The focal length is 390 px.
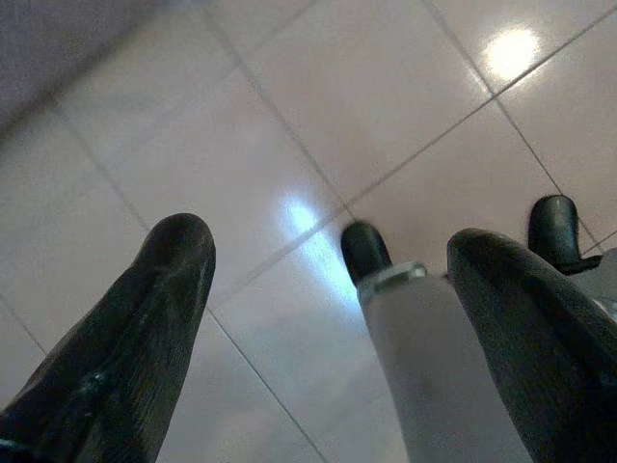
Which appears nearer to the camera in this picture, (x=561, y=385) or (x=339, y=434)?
(x=561, y=385)

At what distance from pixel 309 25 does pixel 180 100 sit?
0.234 meters

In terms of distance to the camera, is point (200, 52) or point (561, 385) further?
point (200, 52)

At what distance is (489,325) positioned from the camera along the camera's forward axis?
0.086m

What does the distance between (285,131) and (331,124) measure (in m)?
0.072

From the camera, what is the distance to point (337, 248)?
2.064 ft

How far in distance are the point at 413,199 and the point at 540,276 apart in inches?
21.92

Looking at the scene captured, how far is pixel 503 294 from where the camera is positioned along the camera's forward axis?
0.078 m

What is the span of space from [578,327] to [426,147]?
57.7 cm

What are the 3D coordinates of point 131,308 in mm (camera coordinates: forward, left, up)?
(64, 30, -13)

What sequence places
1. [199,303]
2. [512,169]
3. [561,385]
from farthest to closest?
[512,169], [199,303], [561,385]

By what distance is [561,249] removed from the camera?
590 millimetres

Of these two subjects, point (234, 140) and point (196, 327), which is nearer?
point (196, 327)

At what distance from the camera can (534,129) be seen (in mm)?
591

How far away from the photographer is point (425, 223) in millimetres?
618

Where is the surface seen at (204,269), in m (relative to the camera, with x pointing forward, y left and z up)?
(0.093, 0.026, -0.009)

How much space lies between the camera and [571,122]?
58.5cm

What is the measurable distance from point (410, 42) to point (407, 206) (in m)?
0.250

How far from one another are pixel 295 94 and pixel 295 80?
2.0 centimetres

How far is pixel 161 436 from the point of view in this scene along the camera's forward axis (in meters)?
0.074

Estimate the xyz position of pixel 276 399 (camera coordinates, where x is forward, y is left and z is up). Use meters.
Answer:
(0.664, 0.063, -0.289)

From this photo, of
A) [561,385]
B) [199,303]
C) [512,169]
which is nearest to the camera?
[561,385]

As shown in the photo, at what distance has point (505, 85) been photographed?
0.587 meters
